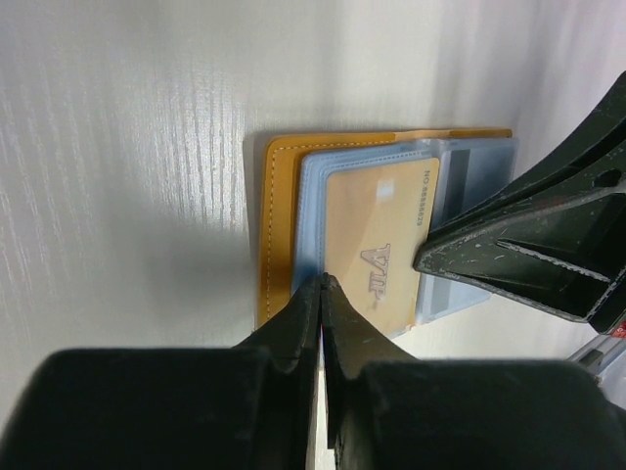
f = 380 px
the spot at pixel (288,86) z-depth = 12.8 centimeters
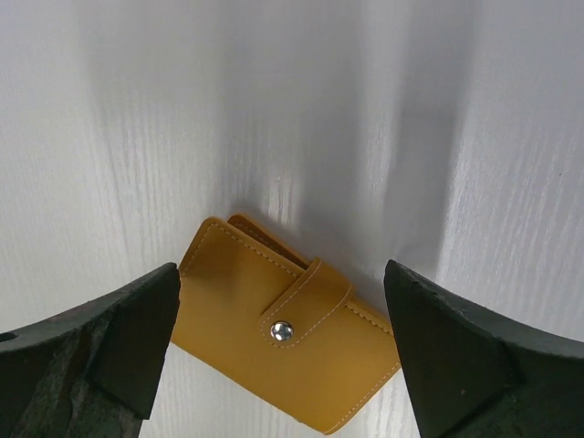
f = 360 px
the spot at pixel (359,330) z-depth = 15.2 centimeters
